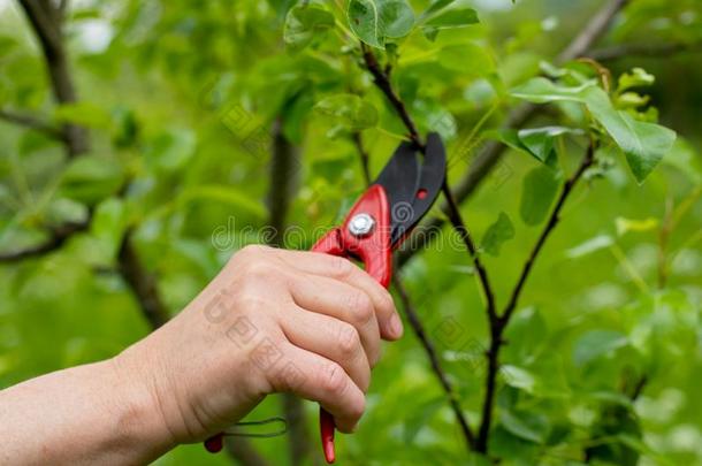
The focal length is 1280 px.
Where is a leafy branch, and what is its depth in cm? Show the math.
Location: (516, 295)
Opposite edges: (477, 449), (592, 143)
Span in the image = sqrt((592 - 477)^2 + (449 - 143)^2) = 327 px
True span: about 17.2 cm
Distance from the camera = focal length * true span / span in the image = 1280 * 17.2 / 327 = 67.3 cm
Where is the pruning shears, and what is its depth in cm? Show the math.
Location: (382, 228)
Opposite edges: (219, 449), (430, 134)
Span in the image = sqrt((430 - 219)^2 + (449 - 134)^2) = 379 px
True span: about 18.9 cm
Distance from the camera = focal length * true span / span in the image = 1280 * 18.9 / 379 = 63.8 cm
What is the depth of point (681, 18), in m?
0.882
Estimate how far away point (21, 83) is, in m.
0.949
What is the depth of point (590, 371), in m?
0.740
